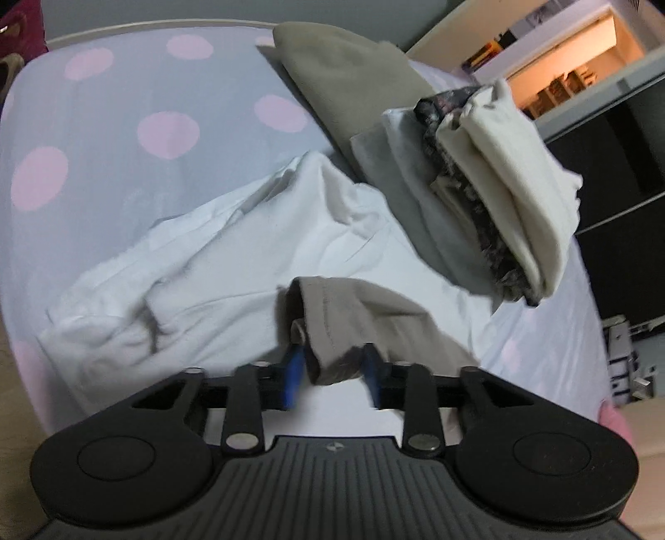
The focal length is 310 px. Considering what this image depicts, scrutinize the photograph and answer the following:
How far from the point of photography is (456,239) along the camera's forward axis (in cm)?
31.3

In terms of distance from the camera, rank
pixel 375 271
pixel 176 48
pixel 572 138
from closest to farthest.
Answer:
pixel 375 271 → pixel 176 48 → pixel 572 138

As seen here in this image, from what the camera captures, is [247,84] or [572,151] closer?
[247,84]

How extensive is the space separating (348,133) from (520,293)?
292 mm

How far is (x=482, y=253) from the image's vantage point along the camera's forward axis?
11.71 inches

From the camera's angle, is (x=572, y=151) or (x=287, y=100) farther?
(x=572, y=151)

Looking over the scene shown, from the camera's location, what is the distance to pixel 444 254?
328mm

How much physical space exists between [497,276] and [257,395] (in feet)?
0.904

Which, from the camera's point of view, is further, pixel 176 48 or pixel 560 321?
pixel 560 321

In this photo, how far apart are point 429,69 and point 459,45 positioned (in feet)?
4.954

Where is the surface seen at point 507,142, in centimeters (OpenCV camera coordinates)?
(15.7, -12.0, 23.1)

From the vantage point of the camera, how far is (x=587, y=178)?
1.698 meters

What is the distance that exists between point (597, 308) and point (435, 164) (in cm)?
261.9

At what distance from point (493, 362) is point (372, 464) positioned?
19.17 inches

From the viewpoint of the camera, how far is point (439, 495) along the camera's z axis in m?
0.043

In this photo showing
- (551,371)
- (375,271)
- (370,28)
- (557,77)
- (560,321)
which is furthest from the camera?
(557,77)

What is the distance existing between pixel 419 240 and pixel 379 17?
163.7cm

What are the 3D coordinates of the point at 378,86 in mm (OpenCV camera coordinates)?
(68, -293, 413)

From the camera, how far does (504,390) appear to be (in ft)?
0.260

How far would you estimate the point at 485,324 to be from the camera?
0.948 ft

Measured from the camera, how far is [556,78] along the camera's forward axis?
260.1 centimetres

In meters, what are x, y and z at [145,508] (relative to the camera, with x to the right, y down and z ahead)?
(-0.033, 0.041, 0.034)

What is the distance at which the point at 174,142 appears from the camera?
27.6 centimetres
